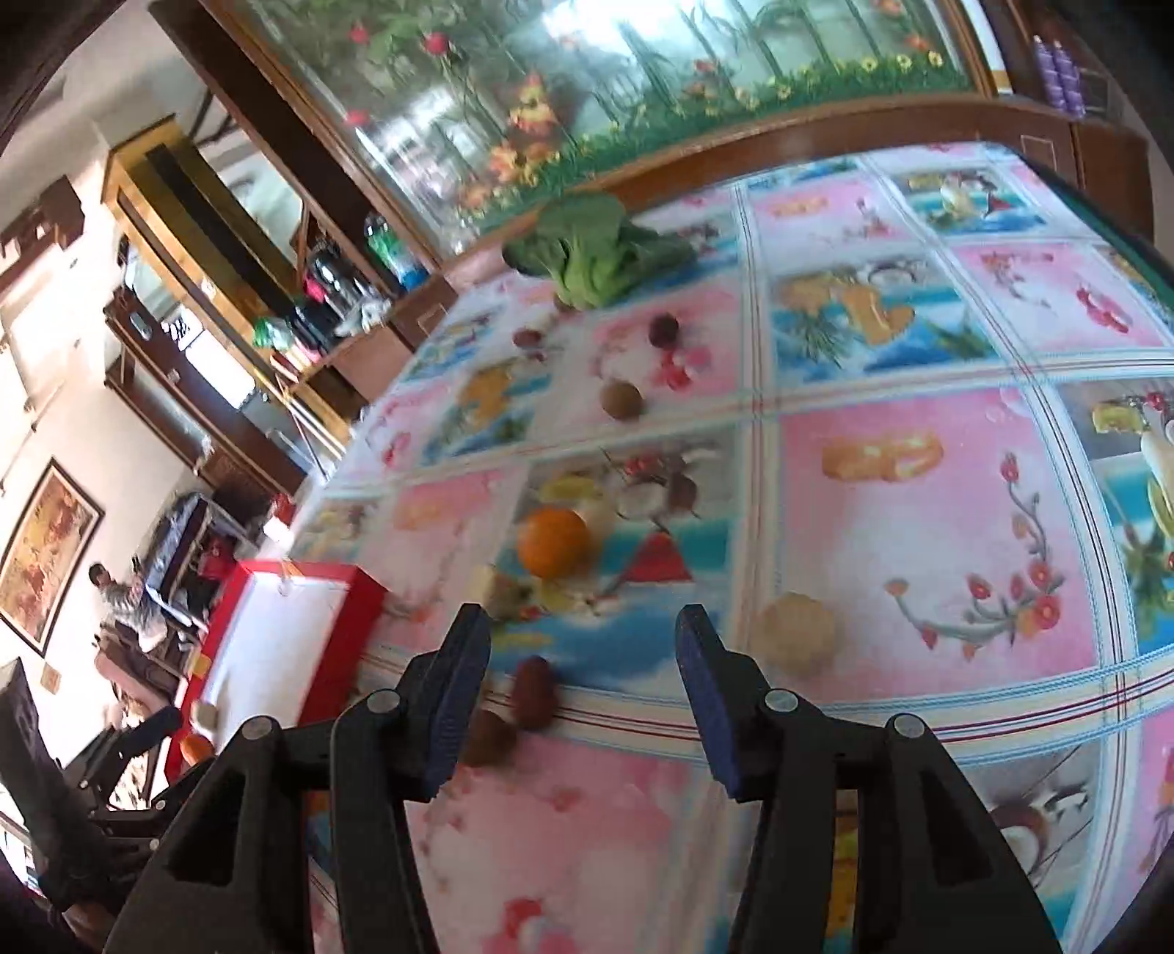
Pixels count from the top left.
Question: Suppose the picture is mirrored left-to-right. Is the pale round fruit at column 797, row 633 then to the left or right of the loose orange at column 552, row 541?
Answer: left

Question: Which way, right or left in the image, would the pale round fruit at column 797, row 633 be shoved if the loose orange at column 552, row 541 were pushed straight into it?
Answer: right

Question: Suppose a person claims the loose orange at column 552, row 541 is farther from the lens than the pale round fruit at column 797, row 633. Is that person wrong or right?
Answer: right

